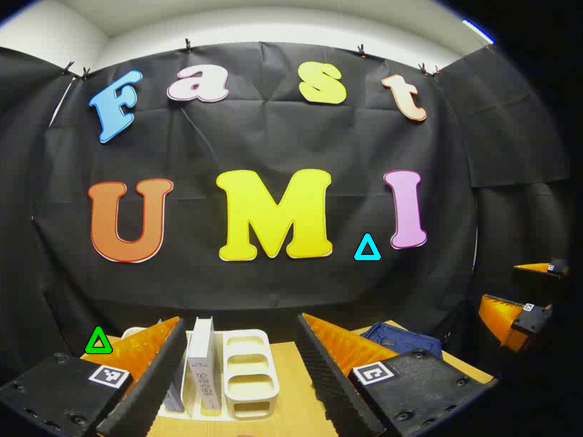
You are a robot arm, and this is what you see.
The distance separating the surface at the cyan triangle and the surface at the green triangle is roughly 39.5 in.
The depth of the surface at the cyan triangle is 25.8 in.
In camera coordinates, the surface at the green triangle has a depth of 18.3 in.
